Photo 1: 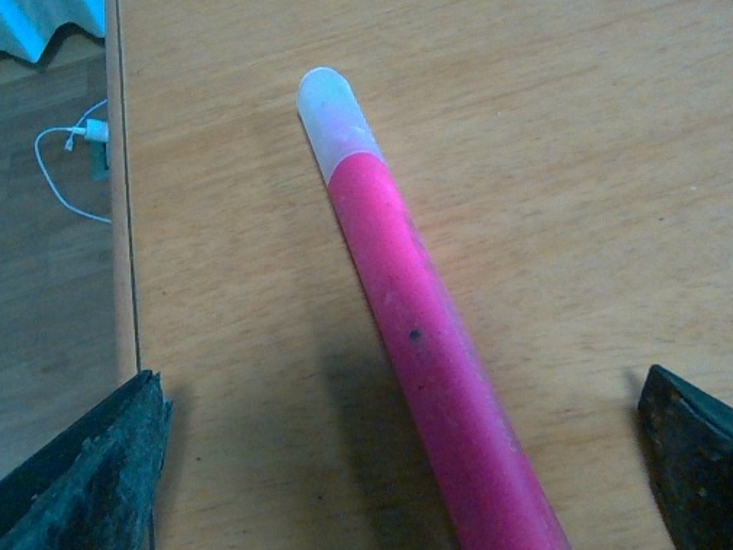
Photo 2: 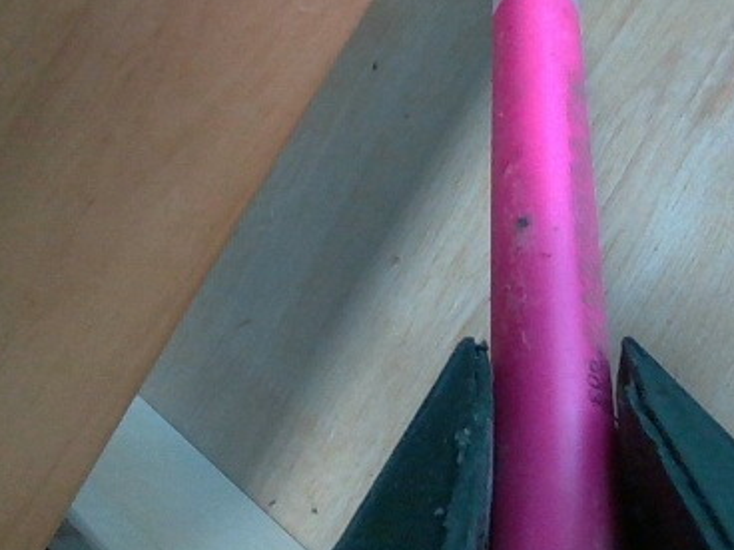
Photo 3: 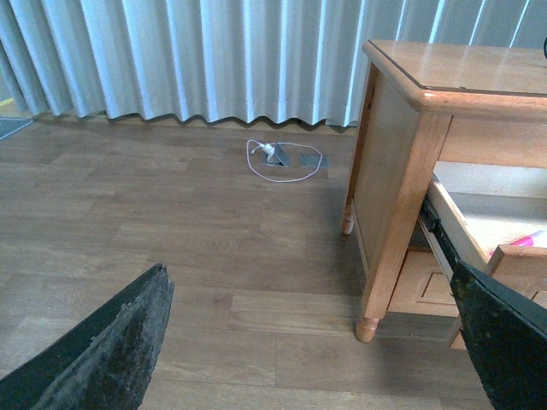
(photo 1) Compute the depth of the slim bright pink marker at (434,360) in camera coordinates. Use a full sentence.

The slim bright pink marker at (434,360) lies at roughly 103 mm from the camera.

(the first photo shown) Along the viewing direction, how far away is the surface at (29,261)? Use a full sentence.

Looking through the camera, the surface at (29,261) is about 855 mm away.

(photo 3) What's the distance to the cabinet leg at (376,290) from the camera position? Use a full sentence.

Looking through the camera, the cabinet leg at (376,290) is about 594 mm away.

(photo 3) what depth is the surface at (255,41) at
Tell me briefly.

The surface at (255,41) sits 1489 mm from the camera.

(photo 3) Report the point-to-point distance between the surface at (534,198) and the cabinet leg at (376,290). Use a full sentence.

The 3D distance between the surface at (534,198) and the cabinet leg at (376,290) comes to 317 mm.

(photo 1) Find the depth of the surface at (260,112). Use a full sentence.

Looking through the camera, the surface at (260,112) is about 171 mm away.

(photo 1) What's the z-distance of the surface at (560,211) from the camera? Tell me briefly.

The depth of the surface at (560,211) is 132 mm.

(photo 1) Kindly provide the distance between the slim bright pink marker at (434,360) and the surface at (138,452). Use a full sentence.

From the slim bright pink marker at (434,360) to the surface at (138,452) it is 51 mm.

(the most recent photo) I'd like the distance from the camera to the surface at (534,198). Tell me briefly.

The scene depth at the surface at (534,198) is 585 mm.

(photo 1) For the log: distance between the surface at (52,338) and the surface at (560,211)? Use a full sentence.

The surface at (560,211) lies at a distance from the surface at (52,338) of about 808 mm.

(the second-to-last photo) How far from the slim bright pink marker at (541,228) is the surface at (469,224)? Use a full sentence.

Between the surface at (469,224) and the slim bright pink marker at (541,228), the distance is 157 mm.

